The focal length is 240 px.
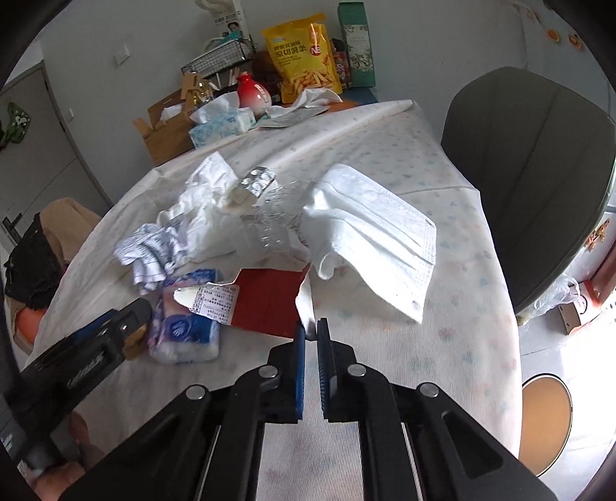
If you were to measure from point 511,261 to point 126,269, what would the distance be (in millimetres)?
655

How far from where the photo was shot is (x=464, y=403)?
90 mm

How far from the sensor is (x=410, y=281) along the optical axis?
134 mm

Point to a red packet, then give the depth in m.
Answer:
(265, 300), 0.142 m

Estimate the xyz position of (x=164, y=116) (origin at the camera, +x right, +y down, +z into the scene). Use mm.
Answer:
(-368, -379, 438)

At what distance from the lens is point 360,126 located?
33.5 centimetres

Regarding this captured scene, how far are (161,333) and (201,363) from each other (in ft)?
0.119

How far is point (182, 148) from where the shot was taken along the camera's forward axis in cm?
51.1

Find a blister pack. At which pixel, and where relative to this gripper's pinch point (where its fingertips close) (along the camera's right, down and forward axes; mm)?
[256, 179], offset (-56, -127, 110)

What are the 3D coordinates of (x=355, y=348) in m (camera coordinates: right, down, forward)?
(0.027, 0.048, 0.129)

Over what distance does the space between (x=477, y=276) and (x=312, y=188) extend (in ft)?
0.428

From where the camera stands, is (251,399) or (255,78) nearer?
(251,399)

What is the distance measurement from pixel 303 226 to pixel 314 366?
3.23 inches

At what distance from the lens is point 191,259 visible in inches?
7.99

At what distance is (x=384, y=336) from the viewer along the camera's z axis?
129mm

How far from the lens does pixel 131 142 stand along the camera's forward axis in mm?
948

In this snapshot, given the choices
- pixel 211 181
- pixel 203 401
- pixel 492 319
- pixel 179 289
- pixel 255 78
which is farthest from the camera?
pixel 255 78

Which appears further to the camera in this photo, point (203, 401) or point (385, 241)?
point (385, 241)

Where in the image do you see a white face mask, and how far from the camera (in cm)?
[369,227], 13.8 cm

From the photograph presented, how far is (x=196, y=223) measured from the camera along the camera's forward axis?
20.4 cm

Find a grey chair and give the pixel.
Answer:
(528,153)
